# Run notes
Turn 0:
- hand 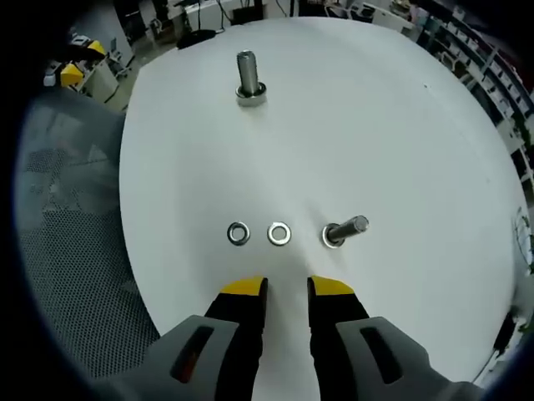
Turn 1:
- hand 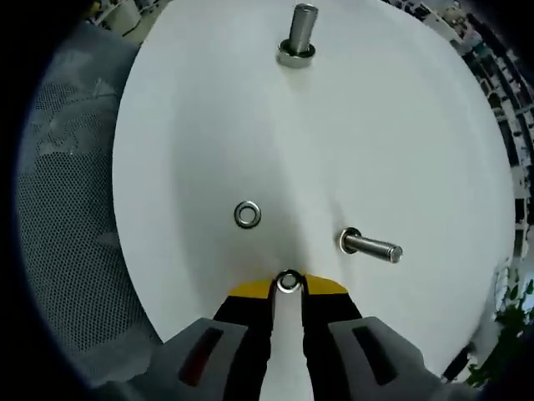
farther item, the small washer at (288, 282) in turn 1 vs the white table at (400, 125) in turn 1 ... the white table
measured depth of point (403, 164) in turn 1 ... 13.8 cm
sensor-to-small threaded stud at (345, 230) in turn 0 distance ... 10.0 cm
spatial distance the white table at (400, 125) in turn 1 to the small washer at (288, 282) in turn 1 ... 18.5 cm
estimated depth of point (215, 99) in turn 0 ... 19.4 cm
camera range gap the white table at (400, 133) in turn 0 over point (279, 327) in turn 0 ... 6.2 cm
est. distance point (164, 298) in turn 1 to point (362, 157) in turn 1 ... 20.8 cm
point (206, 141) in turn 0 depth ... 17.1 cm
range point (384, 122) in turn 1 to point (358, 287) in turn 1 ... 15.4 cm
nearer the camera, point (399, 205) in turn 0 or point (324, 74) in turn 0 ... point (399, 205) in turn 0
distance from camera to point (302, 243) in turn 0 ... 13.9 cm
